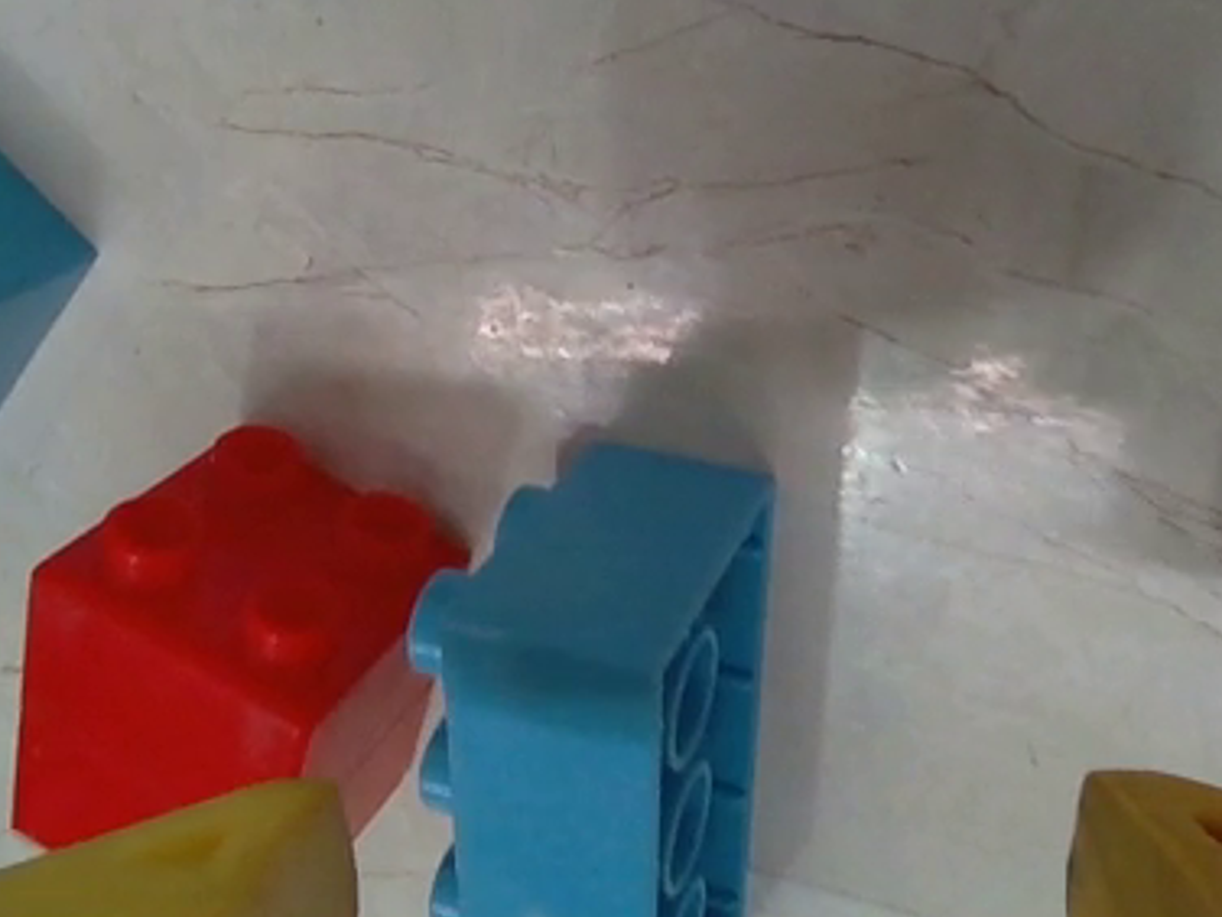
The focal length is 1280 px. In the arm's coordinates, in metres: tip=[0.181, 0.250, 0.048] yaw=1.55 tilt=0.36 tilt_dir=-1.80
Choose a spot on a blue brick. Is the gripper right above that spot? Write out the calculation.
Blue brick: at (599, 834)
Going straight down, the gripper lands at: (835, 584)
Gap right in the picture ≈ -0.012 m
Gap up in the picture ≈ -0.008 m
Picture right, in the arm's axes = (cos(yaw), sin(yaw)) = (cos(1.55), sin(1.55)) = (0.021, 1.000)
Picture up, in the arm's axes = (-sin(yaw), cos(yaw)) = (-1.000, 0.021)
Move = gap right × picture right + gap up × picture up = -0.012 × (0.021, 1.000) + (-0.008) × (-1.000, 0.021) = (0.008, -0.012) m
Target = tip + move = (0.181, 0.250) + (0.008, -0.012) = (0.189, 0.238) m
Distance to move = √(0.008² + (-0.012)²) = 0.014 m
Lined up (within 0.02 m)? 0.014 < 0.02, so yes
